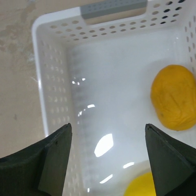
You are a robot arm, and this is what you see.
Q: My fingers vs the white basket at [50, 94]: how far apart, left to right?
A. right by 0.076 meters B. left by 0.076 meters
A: B. left by 0.076 meters
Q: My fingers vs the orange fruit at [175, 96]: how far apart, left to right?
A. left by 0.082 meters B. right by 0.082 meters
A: B. right by 0.082 meters
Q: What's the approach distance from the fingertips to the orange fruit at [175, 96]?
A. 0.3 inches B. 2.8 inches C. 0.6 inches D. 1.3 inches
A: B. 2.8 inches
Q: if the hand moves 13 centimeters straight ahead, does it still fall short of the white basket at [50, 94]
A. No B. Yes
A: A. No
